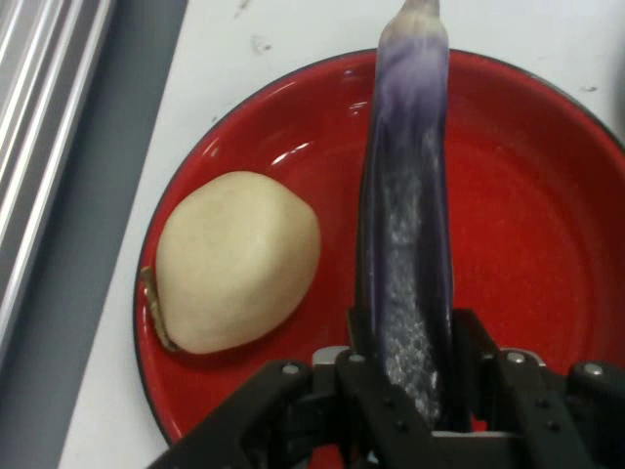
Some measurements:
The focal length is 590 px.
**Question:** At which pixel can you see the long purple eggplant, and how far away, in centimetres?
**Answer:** (x=410, y=204), 18.4 cm

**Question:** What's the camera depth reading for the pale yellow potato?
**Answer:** That's 25.2 cm.

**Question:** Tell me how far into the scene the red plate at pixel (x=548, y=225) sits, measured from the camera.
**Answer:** It's about 28.6 cm away.

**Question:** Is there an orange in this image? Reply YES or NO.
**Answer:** NO

